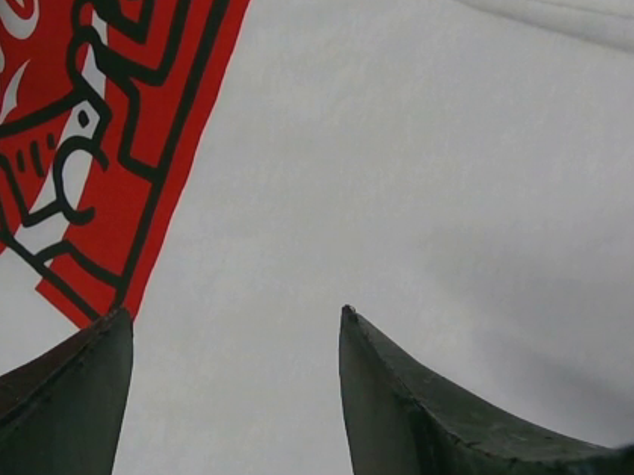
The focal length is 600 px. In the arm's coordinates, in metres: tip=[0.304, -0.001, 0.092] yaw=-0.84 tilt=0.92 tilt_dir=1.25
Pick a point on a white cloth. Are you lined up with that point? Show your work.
White cloth: at (495, 183)
Spot straight below the gripper: (362, 282)
Offset right in the image ≈ 0.044 m
Offset up in the image ≈ 0.036 m
Image right, in the arm's axes = (cos(yaw), sin(yaw)) = (cos(-0.84), sin(-0.84)) = (0.667, -0.745)
Image up, in the arm's axes = (-sin(yaw), cos(yaw)) = (0.745, 0.667)
Move = offset right × image right + offset up × image up = 0.044 × (0.667, -0.745) + 0.036 × (0.745, 0.667) = (0.056, -0.009) m
New position = tip + move = (0.304, -0.001) + (0.056, -0.009) = (0.360, -0.010) m
Distance to move = √(0.056² + (-0.009)²) = 0.057 m
Lined up (within 0.02 m)? 0.057 ≥ 0.02, so no
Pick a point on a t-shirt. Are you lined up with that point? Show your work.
T-shirt: at (227, 138)
Spot straight below the gripper: (362, 282)
Offset right in the image ≈ -0.059 m
Offset up in the image ≈ 0.054 m
Image right, in the arm's axes = (cos(yaw), sin(yaw)) = (cos(-0.84), sin(-0.84)) = (0.667, -0.745)
Image up, in the arm's axes = (-sin(yaw), cos(yaw)) = (0.745, 0.667)
Move = offset right × image right + offset up × image up = -0.059 × (0.667, -0.745) + 0.054 × (0.745, 0.667) = (0.001, 0.080) m
New position = tip + move = (0.304, -0.001) + (0.001, 0.080) = (0.305, 0.079) m
Distance to move = √(0.001² + 0.080²) = 0.080 m
Lined up (within 0.02 m)? 0.080 ≥ 0.02, so no
